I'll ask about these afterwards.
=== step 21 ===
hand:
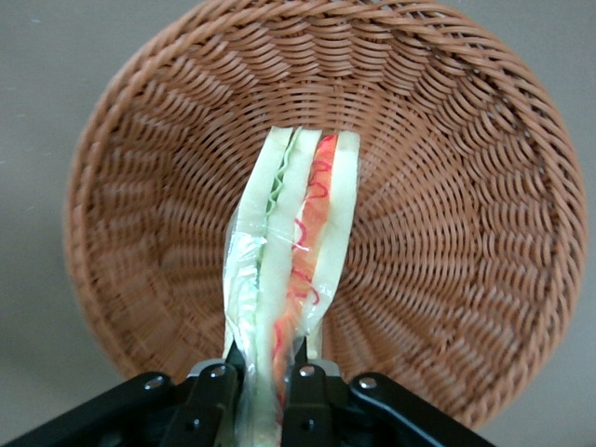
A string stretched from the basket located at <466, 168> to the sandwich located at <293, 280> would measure 149 mm.
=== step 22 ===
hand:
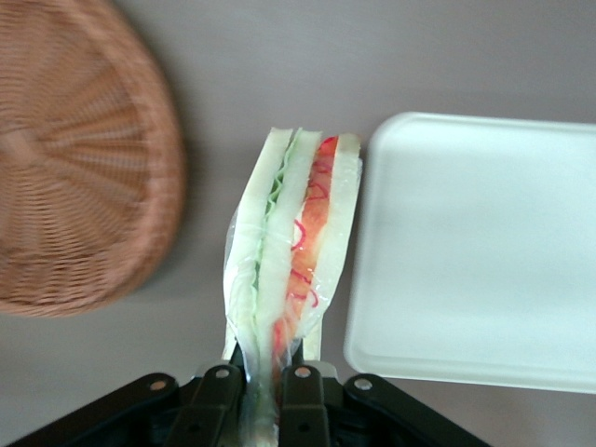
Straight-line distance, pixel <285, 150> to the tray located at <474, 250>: 240 mm.
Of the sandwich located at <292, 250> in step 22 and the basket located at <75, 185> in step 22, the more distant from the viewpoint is the basket.
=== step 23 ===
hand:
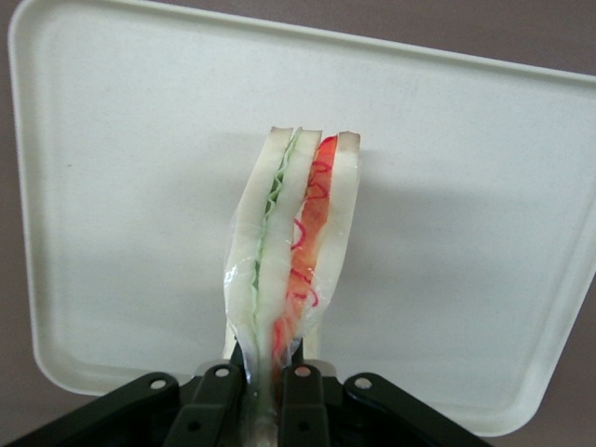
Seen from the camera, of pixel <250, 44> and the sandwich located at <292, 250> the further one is pixel <250, 44>.
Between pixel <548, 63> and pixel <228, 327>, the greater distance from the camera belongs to pixel <548, 63>.
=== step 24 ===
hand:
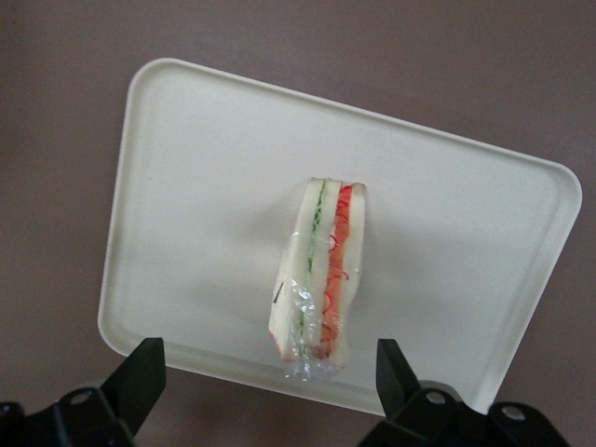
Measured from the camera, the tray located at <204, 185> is 306 mm away.
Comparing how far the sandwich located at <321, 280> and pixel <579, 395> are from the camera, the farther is pixel <579, 395>.
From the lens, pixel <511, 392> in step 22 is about 394 mm away.
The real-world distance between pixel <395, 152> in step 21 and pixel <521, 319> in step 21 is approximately 125 mm.
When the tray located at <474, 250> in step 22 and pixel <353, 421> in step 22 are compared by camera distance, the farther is the tray located at <474, 250> in step 22.
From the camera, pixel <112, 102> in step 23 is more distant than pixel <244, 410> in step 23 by 94 mm.
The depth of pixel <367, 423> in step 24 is 360 mm.
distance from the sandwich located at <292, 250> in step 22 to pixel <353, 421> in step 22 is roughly 69 mm
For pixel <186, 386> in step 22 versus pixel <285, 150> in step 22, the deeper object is pixel <285, 150> in step 22.
